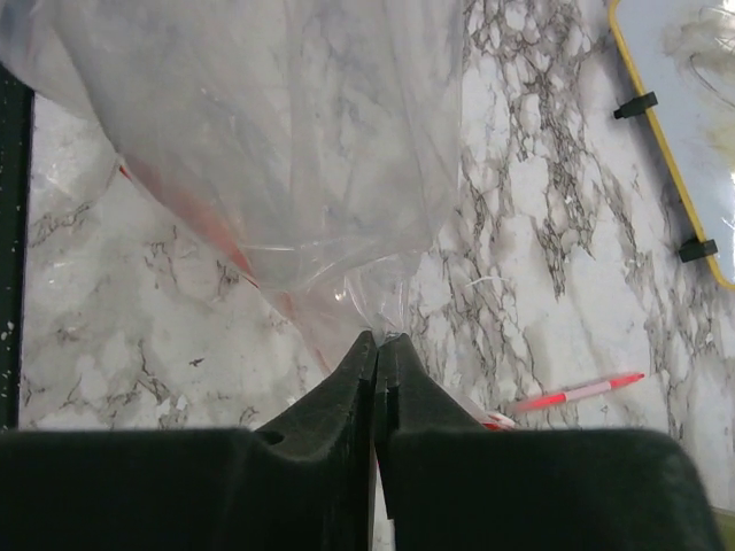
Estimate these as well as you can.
> How much distance separates the camera from the zip-top bag at <261, 149>?
Approximately 34.1 cm.
> distance camera the spot at pixel <689, 179>
Approximately 43.4 cm.
> Which is the more distant of the spot at pixel <469, 330> and the spot at pixel <462, 423>?
The spot at pixel <469, 330>.
> Camera-to-spot at pixel <70, 35> range?
Approximately 32.0 cm.
> what is distance of the spot at pixel <556, 383> to the camera
Approximately 39.8 cm.
